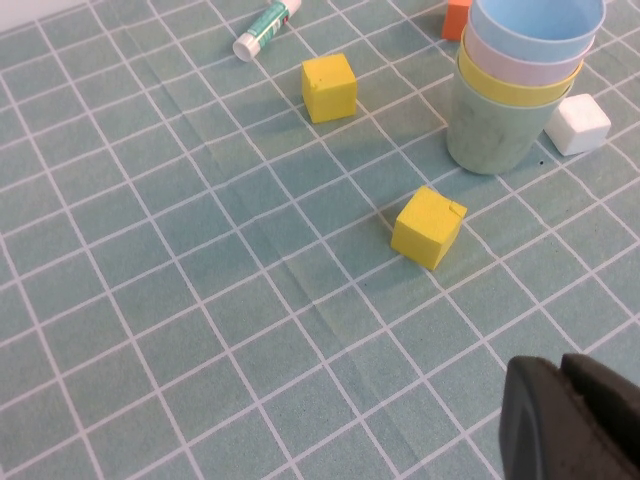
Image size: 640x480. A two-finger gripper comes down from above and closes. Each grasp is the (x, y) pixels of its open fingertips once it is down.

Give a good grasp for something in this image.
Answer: [[389, 215], [462, 256]]

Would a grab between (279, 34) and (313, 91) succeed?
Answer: No

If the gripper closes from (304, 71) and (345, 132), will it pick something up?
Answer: Yes

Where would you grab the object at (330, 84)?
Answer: [[292, 106], [362, 93]]

